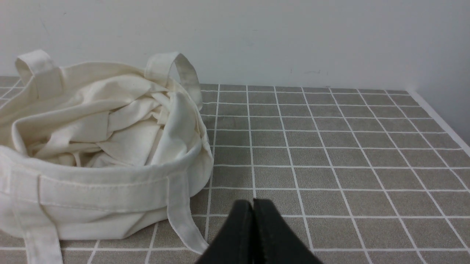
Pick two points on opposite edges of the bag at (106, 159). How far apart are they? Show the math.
Physical size ≈ 18.1 cm
Edges: (106, 62), (106, 239)
Apparent size = 239 − 62 = 177 px
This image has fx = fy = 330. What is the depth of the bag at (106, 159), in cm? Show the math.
Distance = focal length × physical size / apparent size = 330 × 18.1 / 177 = 33.7 cm
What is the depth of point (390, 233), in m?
0.335
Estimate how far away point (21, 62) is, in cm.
32.1
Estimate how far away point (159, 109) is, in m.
0.376
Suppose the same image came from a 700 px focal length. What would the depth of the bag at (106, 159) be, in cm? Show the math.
Distance = focal length × physical size / apparent size = 700 × 18.1 / 177 = 71.6 cm
